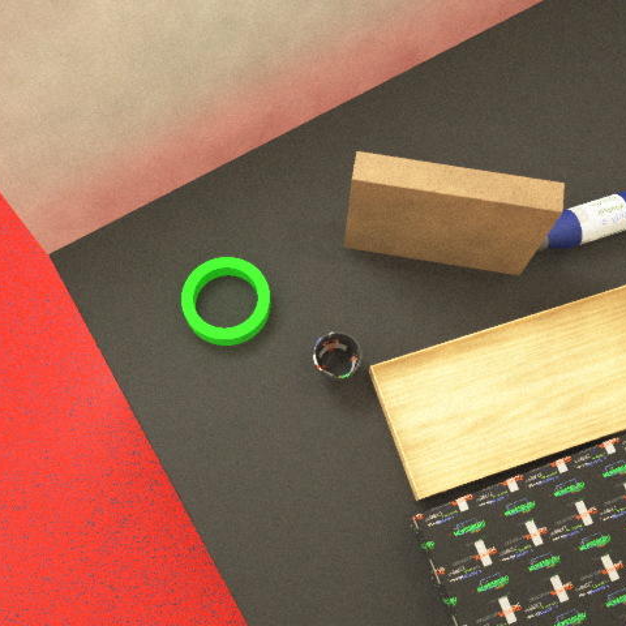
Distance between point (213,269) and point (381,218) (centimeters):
20.6
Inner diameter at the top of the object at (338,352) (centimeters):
4.9
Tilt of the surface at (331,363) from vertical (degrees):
89
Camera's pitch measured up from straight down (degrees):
20
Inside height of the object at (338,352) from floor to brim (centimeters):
4.2
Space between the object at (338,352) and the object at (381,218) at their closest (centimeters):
12.4
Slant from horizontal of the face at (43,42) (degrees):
90
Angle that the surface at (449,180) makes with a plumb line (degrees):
90
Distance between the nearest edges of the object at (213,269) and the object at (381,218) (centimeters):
10.7
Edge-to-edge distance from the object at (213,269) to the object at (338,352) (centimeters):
7.2
